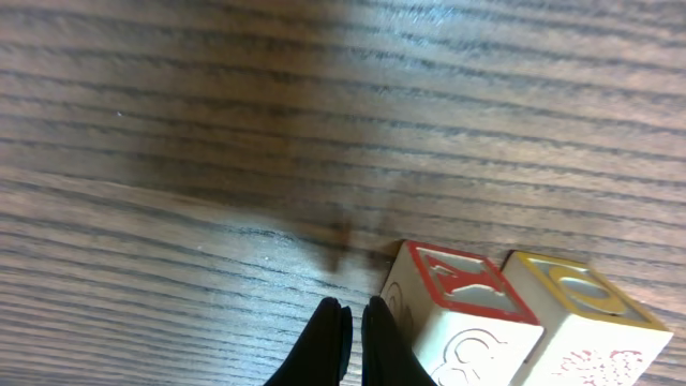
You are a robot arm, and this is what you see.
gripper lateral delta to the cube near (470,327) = 3.0 cm to the right
